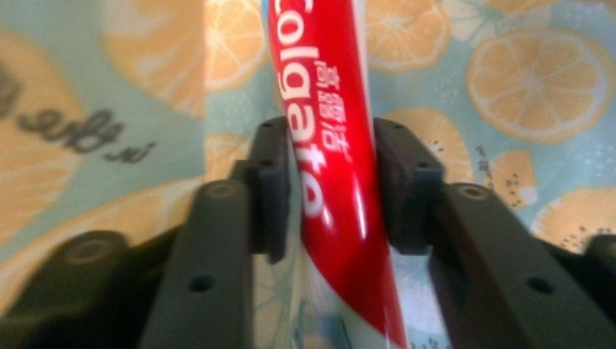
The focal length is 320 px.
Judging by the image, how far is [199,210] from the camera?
2.72 inches

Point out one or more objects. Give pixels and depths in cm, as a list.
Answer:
- red-and-white Colgate toothpaste tube [330,146]: 8.5 cm

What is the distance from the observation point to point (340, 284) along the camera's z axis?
87 millimetres

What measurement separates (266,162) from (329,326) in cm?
5.0

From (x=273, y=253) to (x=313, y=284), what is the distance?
1.4 centimetres

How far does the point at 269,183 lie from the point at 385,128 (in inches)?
1.62

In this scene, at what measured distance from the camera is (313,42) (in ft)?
0.277

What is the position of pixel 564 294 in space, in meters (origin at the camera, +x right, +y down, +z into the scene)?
(0.040, 0.019, 0.049)

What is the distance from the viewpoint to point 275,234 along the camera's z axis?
0.088 m

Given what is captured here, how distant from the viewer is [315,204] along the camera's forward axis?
0.088 m

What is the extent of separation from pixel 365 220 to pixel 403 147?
0.87 inches

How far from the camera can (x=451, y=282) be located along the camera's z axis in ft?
0.233

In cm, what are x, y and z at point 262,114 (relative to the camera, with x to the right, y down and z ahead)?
(-2.0, -2.7, 14.1)

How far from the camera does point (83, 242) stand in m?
0.060

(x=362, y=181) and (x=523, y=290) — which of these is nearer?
(x=523, y=290)

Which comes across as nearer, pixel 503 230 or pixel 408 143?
pixel 503 230

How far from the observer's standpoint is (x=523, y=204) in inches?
4.71
